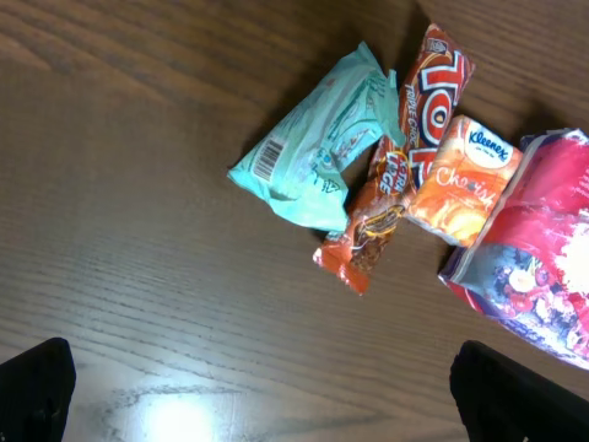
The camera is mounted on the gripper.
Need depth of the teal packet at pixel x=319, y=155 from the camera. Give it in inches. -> 9.1 inches
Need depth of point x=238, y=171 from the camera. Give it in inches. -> 9.8 inches
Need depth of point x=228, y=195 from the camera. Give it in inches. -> 10.4 inches
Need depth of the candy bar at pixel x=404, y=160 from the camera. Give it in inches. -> 10.0 inches
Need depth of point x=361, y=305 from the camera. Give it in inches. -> 11.5 inches
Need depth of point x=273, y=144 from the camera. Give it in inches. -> 9.3 inches
